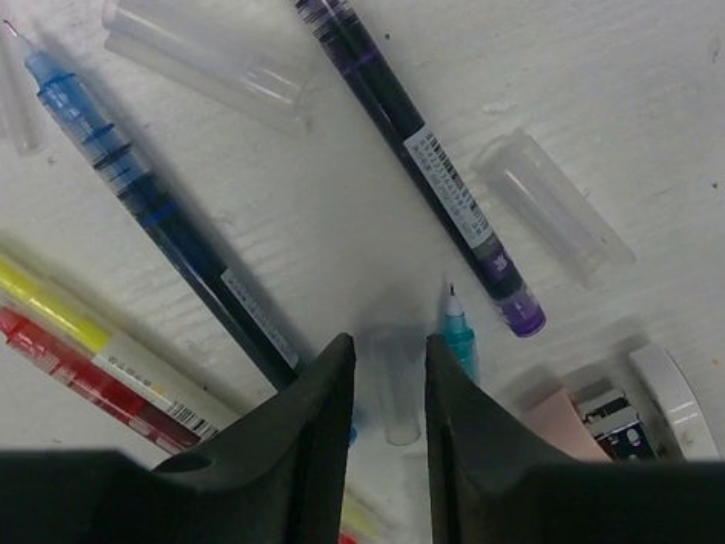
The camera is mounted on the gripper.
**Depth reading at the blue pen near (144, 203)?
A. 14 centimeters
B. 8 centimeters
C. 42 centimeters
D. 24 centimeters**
A

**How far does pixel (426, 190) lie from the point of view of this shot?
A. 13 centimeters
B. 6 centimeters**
A

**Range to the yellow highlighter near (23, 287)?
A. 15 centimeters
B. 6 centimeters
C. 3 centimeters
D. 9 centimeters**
A

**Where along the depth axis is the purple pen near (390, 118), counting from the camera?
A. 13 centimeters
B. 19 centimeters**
A

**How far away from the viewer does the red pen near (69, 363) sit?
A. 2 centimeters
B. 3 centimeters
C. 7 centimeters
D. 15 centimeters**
D

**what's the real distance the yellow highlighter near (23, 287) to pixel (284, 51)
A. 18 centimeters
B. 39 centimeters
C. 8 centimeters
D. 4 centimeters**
C

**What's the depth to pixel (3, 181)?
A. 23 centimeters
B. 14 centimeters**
B

